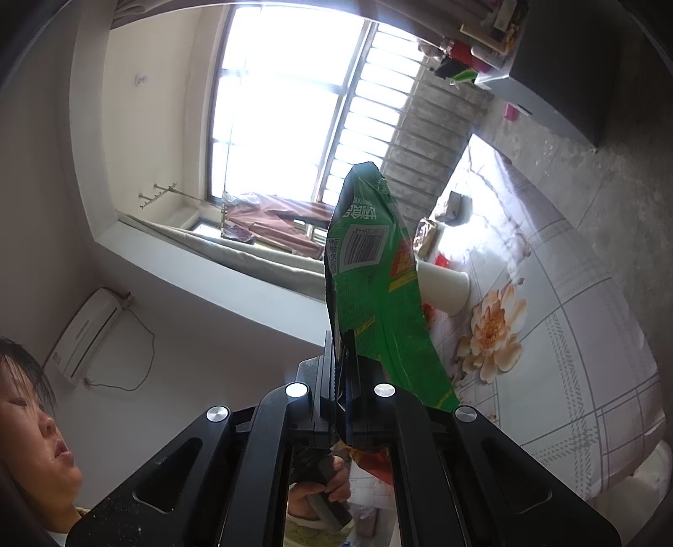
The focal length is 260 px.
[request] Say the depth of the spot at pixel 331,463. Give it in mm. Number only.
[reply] 262
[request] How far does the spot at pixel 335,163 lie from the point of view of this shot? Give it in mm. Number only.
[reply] 1999
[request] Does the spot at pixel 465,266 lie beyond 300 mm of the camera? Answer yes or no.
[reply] yes
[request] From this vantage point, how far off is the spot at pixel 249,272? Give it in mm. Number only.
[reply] 1490
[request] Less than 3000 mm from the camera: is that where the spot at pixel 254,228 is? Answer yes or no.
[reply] yes
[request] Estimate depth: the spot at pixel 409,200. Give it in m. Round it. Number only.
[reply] 2.10
